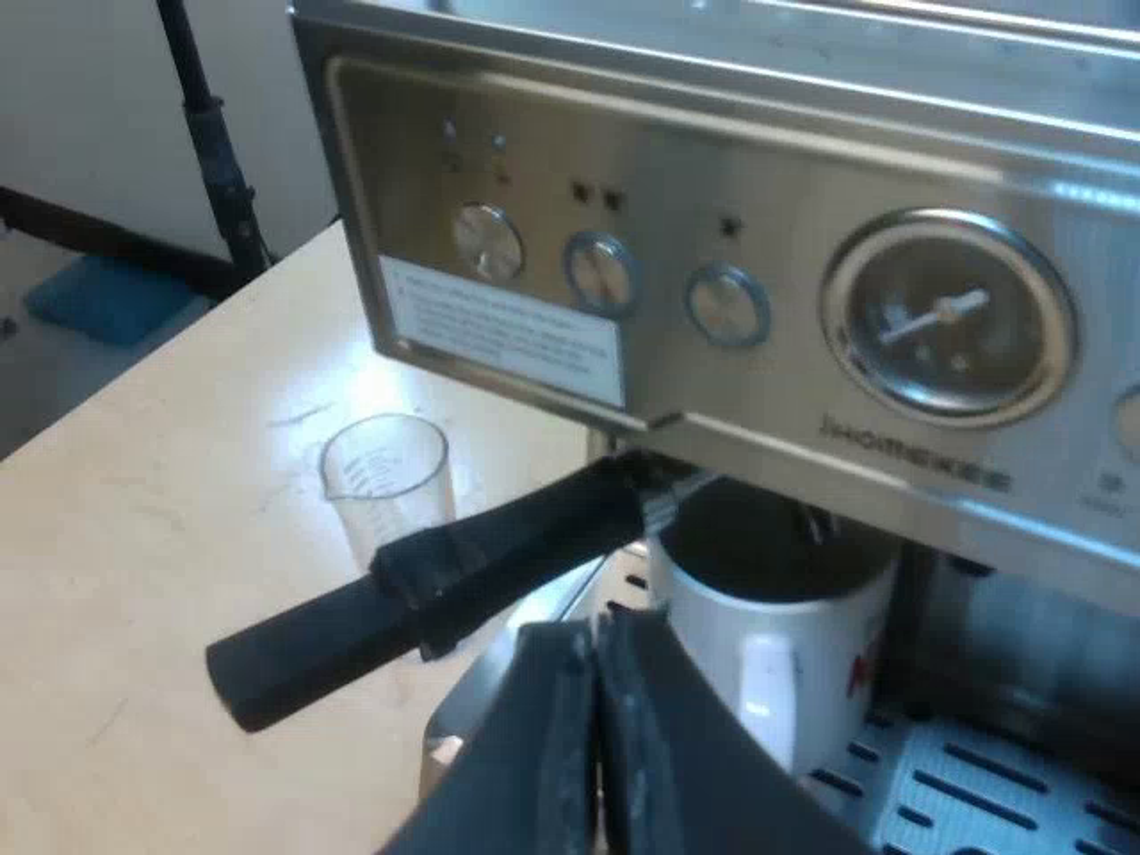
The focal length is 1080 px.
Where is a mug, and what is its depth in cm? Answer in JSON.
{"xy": [766, 624], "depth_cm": 32.9}
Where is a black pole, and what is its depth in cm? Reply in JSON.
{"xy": [214, 143], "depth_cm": 118.2}
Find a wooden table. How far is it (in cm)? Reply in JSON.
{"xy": [179, 481], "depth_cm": 60.8}
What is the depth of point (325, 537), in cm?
56.9
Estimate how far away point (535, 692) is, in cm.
9.3
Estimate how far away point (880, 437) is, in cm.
23.0
